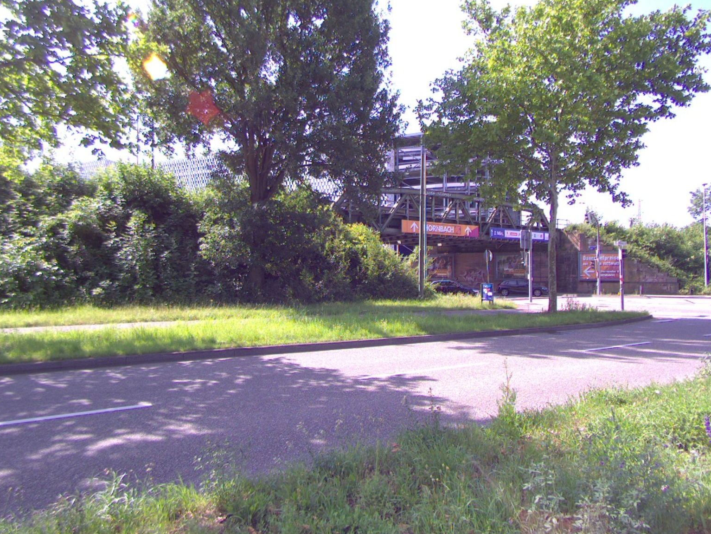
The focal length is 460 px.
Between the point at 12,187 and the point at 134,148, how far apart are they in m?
16.8

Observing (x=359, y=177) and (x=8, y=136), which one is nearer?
(x=8, y=136)

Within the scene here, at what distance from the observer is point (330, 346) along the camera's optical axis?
33.9 ft

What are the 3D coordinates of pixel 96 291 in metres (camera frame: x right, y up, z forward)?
(-10.82, -1.00, 18.57)

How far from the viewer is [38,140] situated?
11531mm

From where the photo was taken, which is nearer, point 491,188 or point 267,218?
point 491,188

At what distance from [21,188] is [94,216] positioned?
4.92 metres

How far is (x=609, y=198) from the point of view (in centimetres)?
2068

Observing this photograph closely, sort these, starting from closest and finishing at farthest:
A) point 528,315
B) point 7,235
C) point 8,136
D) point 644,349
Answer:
point 644,349
point 8,136
point 528,315
point 7,235

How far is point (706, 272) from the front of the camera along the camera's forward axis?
154ft

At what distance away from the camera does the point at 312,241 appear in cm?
2442

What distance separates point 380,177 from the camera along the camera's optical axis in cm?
2178

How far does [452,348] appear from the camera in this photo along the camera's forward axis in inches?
399

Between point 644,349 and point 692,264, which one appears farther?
point 692,264

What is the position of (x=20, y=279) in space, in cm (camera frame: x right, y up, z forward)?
(-1366, -50, 1794)

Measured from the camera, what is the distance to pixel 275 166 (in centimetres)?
2176

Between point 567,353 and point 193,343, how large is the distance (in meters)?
7.46

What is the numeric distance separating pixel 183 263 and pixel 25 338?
529 inches

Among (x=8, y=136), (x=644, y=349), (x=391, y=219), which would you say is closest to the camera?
(x=644, y=349)

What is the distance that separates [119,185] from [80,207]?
3281 millimetres

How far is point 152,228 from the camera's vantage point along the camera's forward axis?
2155 cm

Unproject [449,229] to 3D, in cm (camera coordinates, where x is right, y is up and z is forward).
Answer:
(837, 322, 4131)

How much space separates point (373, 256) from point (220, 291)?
9396 mm
